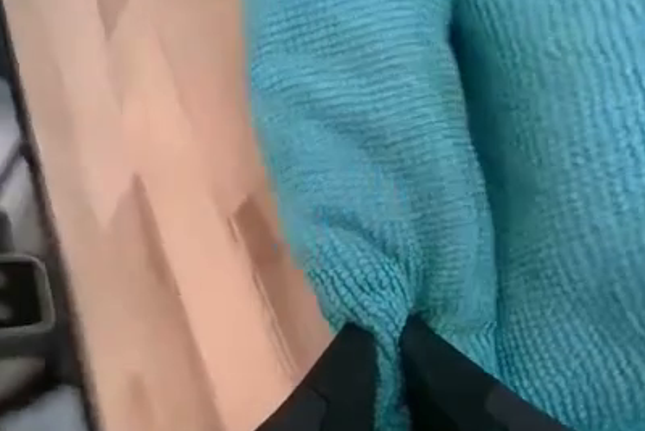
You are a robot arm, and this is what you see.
In this picture, how far from the camera is the teal towel near (549, 123)? No need to be exact.
10 centimeters.

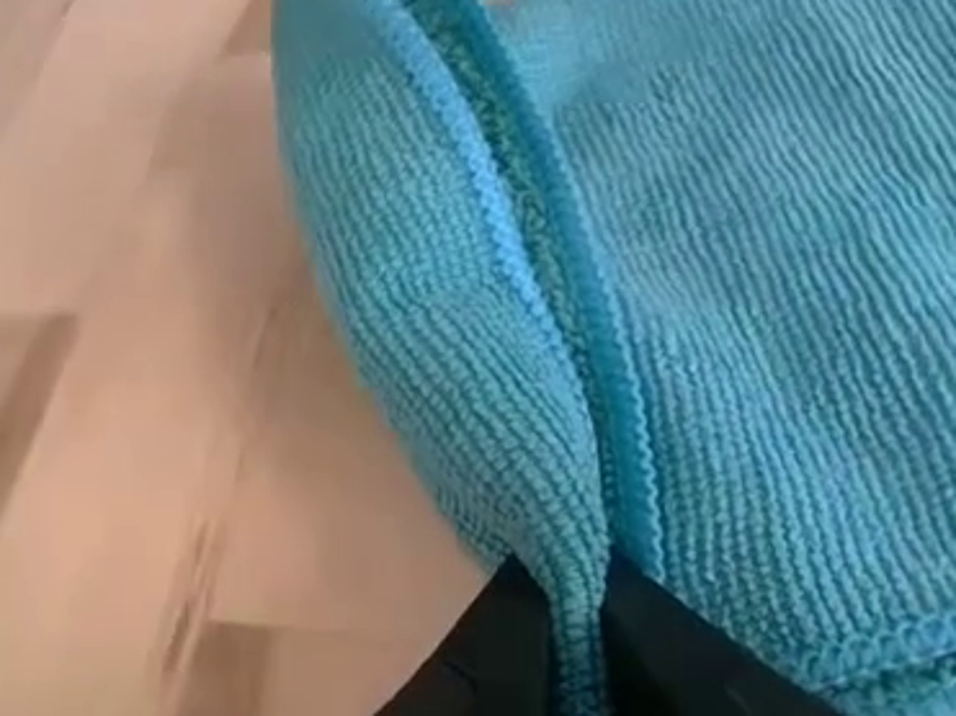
In this picture, how far from the camera is the teal microfiber towel near (805, 253)? No need to be exact.
13 centimeters.

